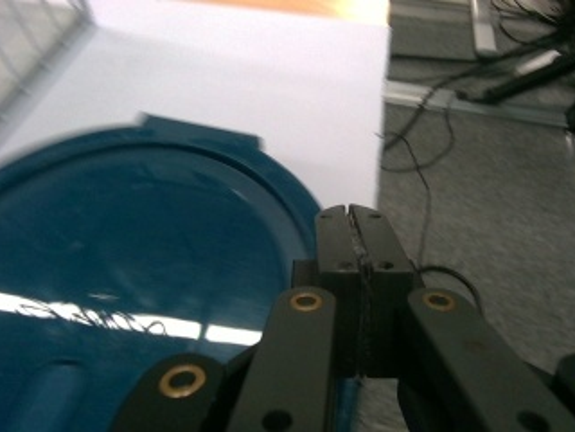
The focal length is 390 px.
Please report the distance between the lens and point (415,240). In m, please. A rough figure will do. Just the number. 0.99
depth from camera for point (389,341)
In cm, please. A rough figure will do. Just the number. 8
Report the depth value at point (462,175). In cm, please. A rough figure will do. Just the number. 110
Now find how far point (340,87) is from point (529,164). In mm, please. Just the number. 1095
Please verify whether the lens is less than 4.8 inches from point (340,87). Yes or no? no
